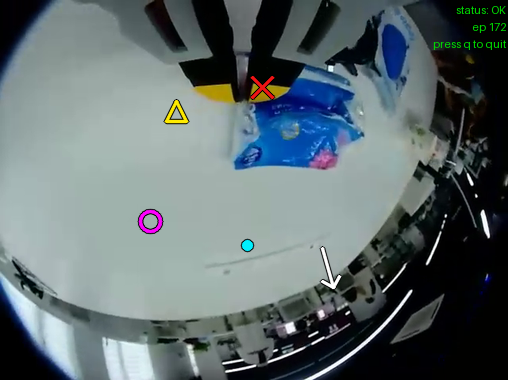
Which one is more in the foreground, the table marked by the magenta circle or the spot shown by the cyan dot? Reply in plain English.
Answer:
The table marked by the magenta circle sits closer.
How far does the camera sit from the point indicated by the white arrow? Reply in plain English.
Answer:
1884 millimetres, roughly.
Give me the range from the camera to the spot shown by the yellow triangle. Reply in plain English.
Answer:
It's about 121 millimetres away.
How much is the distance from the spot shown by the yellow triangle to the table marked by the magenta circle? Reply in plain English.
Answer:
My estimate is 134 millimetres.
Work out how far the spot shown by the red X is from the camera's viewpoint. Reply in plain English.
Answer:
81 millimetres.
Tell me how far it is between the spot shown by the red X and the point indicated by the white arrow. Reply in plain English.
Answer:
It's about 2726 millimetres.
